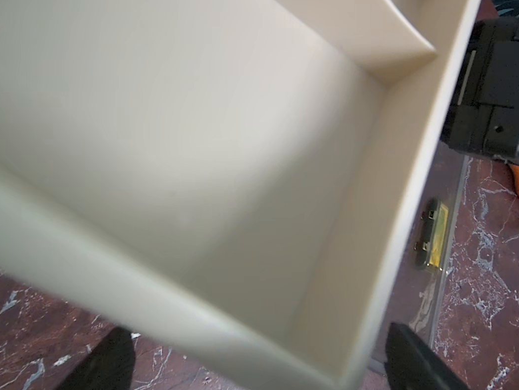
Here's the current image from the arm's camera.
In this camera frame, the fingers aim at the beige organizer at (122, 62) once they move up.
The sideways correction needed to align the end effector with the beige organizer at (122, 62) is 3.6 cm to the left.
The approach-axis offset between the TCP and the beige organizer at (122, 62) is 2.7 cm.
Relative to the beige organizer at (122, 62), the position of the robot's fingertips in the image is lower.
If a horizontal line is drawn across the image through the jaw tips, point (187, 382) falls below it.
